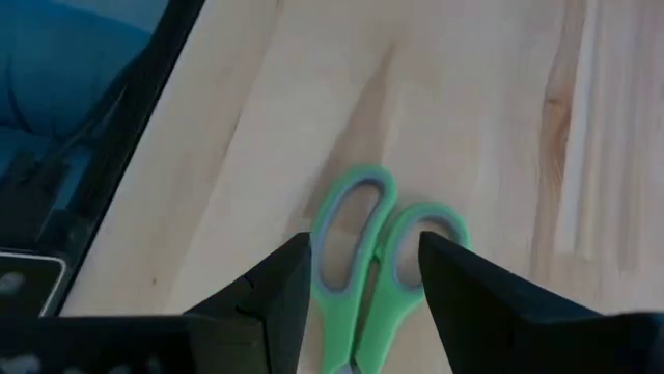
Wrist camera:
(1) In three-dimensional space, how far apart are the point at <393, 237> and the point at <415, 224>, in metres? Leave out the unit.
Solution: 0.014
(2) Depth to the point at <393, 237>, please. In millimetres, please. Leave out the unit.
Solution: 161
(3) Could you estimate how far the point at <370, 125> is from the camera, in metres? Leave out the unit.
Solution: 0.182
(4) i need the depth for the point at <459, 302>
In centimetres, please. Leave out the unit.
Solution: 7.8
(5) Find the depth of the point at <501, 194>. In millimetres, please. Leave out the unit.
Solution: 171
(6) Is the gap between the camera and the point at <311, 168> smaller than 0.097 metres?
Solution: No.
